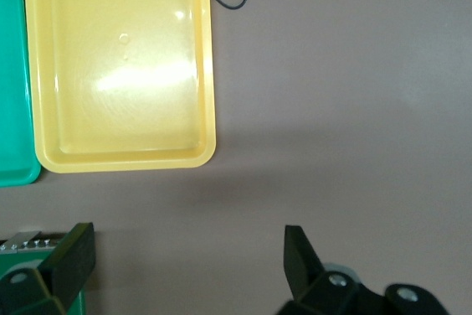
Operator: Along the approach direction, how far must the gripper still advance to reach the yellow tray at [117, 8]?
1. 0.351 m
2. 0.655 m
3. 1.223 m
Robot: 1
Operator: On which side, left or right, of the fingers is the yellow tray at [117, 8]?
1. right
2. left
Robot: 2
